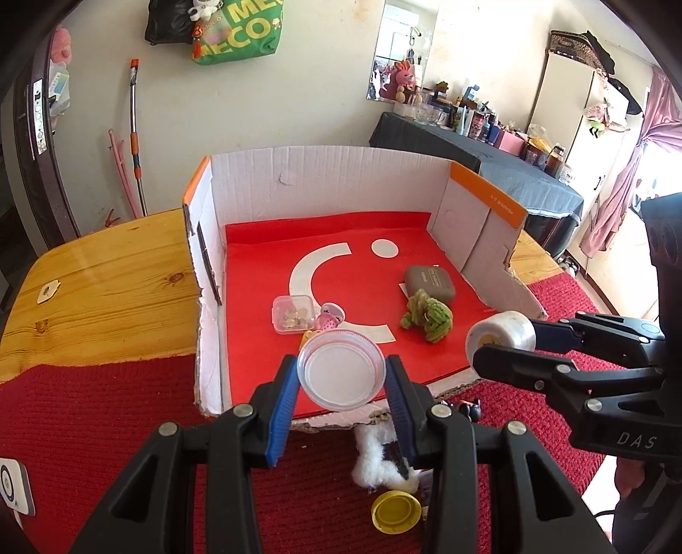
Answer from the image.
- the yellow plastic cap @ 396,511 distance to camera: 12.0 cm
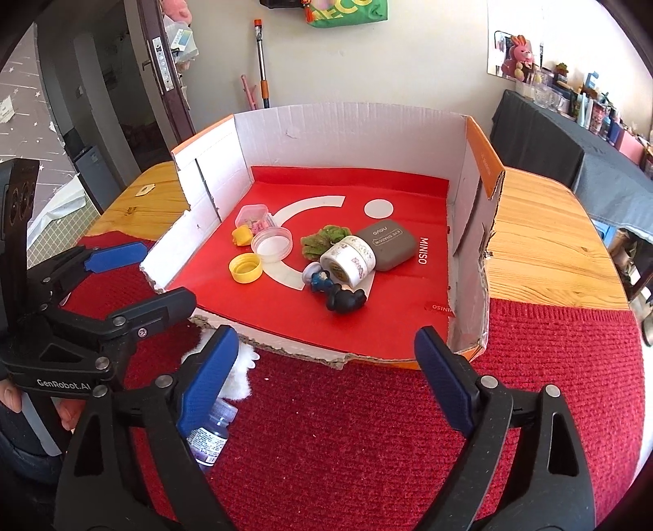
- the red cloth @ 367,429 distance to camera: 13.6 cm
